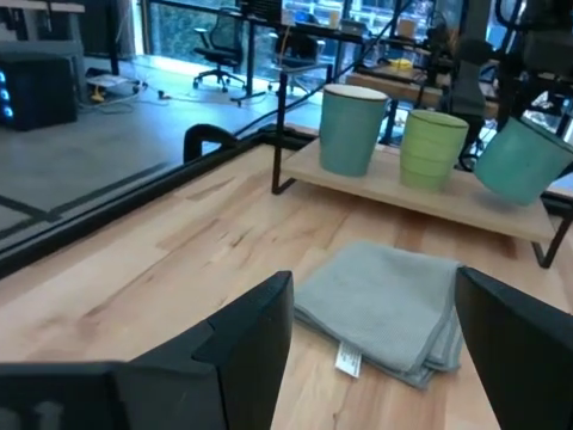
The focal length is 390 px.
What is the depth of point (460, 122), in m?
0.557
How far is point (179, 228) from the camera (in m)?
0.469
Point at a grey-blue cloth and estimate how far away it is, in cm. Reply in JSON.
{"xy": [374, 299], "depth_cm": 38.3}
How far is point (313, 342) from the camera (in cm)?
34.2
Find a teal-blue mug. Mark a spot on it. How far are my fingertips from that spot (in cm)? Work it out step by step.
Where the fingertips would meet: at (373, 286), depth ≈ 11.0 cm
Teal-blue mug: at (352, 103), depth ≈ 52.6 cm
Forward = object depth - fingertip depth = 52.6 - 11.0 = 41.6 cm
Right of the fingertips ≈ 1.1 cm
Down from the fingertips ≈ -17.6 cm
Distance = √(forward² + right² + down²) = √(41.6² + 1.1² + (-17.6)²) = 45.2 cm
